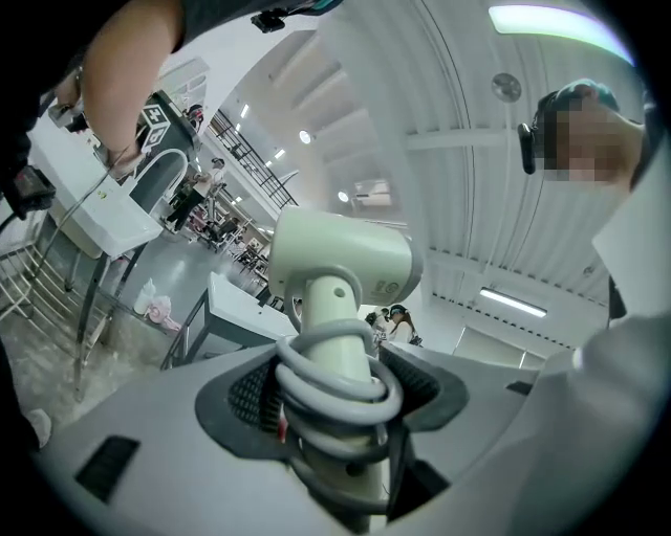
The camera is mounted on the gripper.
The spot at pixel (324,170) sits 671 cm from the camera.
Weighing the spot at pixel (401,318) against the spot at pixel (237,168) for camera distance, the nearer is the spot at pixel (401,318).
Measured from the camera, the spot at pixel (367,138) is 430 cm away.
